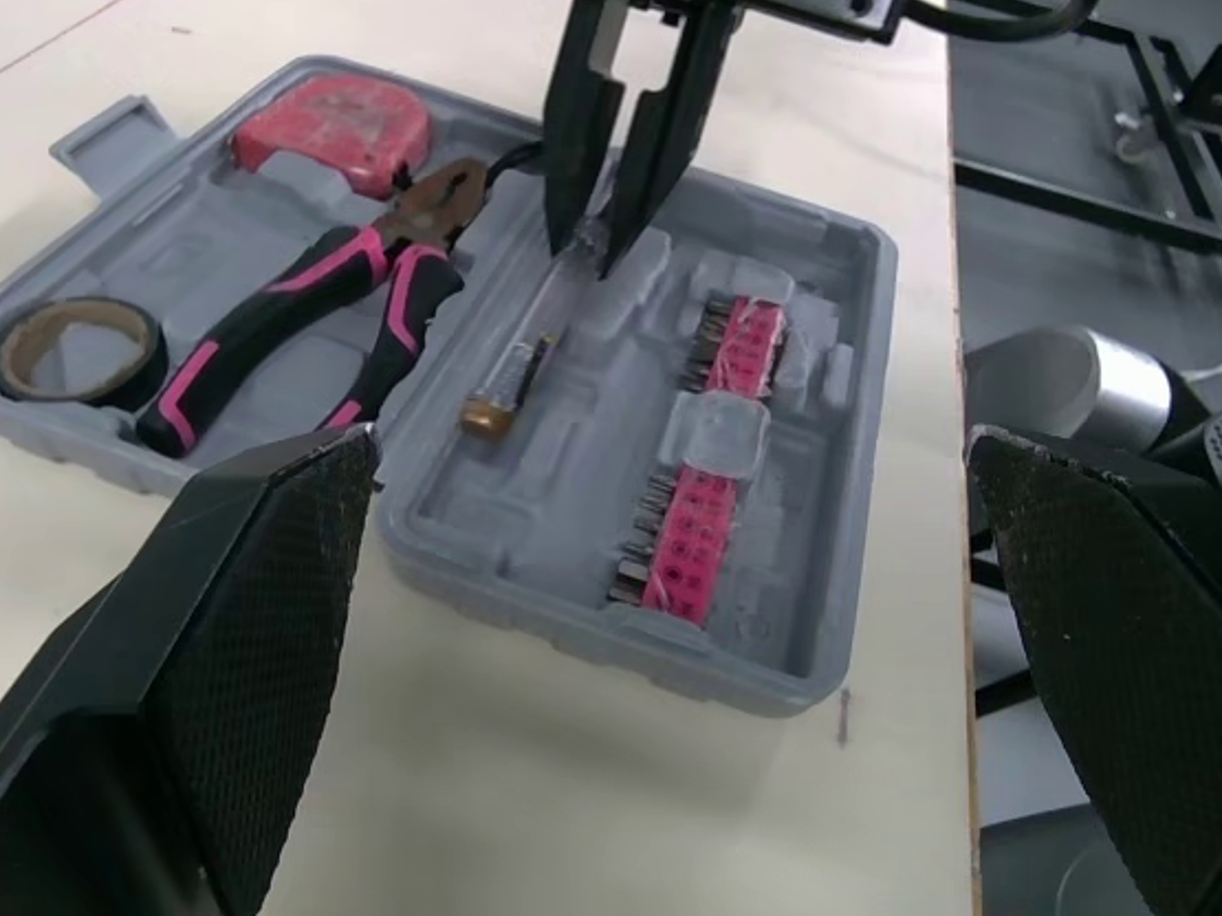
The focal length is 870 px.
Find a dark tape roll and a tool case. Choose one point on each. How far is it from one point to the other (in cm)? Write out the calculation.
Dark tape roll: pixel (34, 333), depth ≈ 23.7 cm
Tool case: pixel (509, 529), depth ≈ 22.2 cm
Gap across the image ≈ 14.3 cm
Depth gap = 23.7 - 22.2 = 1.5 cm
Total distance = √(gap across the image² + depth gap²) = √(14.3² + 1.5²) = 14.4 cm
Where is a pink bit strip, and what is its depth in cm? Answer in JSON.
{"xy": [366, 243], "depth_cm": 27.8}
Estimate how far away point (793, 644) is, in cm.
21.3
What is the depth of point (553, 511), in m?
0.23
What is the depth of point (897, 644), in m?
0.23
